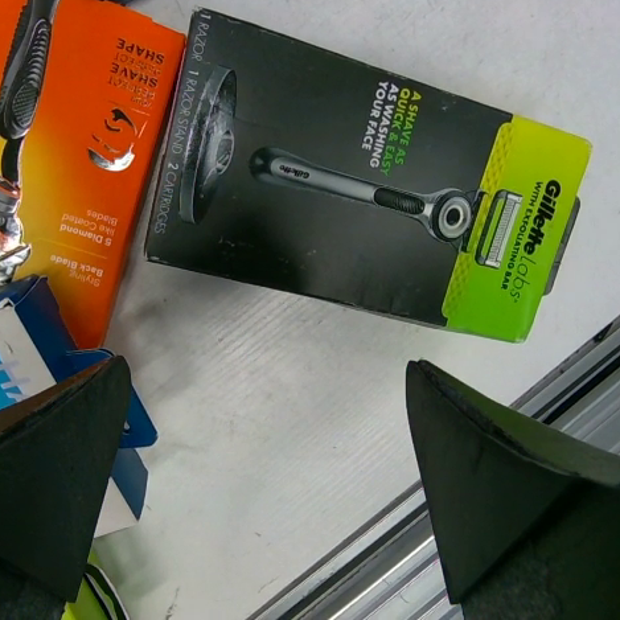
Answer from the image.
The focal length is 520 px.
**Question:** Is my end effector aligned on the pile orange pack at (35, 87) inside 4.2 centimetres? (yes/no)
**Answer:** No.

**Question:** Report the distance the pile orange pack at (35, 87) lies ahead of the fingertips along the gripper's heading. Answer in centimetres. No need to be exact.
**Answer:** 12 centimetres ahead.

